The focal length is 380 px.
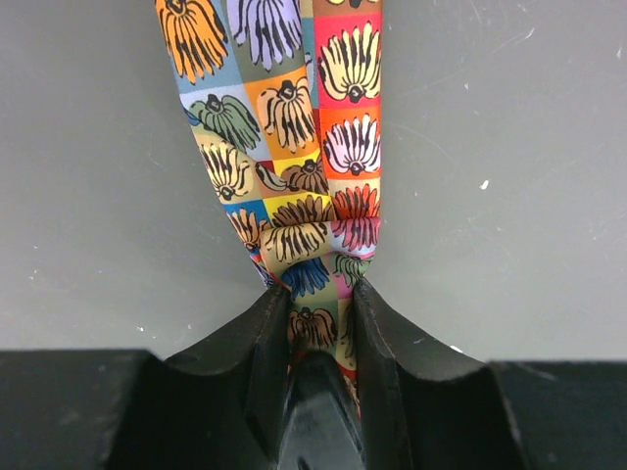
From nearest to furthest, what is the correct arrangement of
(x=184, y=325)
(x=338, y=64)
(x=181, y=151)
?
(x=338, y=64) < (x=181, y=151) < (x=184, y=325)

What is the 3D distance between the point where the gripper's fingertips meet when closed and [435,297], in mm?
49

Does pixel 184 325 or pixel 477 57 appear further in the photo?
pixel 184 325

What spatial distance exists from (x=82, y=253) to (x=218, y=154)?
76mm

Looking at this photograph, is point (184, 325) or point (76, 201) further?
point (184, 325)

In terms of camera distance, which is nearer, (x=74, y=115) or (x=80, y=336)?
(x=74, y=115)

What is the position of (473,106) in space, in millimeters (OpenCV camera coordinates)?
(44, -37, 109)

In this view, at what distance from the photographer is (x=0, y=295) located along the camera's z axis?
0.153m

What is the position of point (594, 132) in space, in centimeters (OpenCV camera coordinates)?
(8.3, -3.1, 11.5)

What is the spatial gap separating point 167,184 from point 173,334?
0.260 feet

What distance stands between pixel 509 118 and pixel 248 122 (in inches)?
2.98

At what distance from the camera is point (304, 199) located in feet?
0.374

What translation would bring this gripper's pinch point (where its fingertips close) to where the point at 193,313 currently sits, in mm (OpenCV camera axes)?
(-54, 14, 13)

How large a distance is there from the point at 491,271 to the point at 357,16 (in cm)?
10.8

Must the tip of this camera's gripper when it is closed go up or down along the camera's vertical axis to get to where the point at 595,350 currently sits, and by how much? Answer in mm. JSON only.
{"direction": "down", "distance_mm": 37}

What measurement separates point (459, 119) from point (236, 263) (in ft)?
0.300

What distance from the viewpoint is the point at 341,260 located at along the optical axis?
125 millimetres

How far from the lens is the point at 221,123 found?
98 millimetres

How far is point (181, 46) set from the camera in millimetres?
86

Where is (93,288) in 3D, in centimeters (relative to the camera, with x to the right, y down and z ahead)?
(-9.0, 2.1, 15.2)

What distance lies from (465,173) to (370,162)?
3.4cm

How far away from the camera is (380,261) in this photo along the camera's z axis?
145 millimetres

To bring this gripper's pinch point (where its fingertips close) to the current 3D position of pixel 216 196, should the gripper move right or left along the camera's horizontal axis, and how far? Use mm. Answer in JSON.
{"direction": "left", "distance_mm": 35}

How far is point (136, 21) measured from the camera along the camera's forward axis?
3.69 inches

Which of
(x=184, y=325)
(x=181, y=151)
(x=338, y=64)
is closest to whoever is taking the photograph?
(x=338, y=64)

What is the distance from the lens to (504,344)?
181 mm

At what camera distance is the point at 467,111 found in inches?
4.33
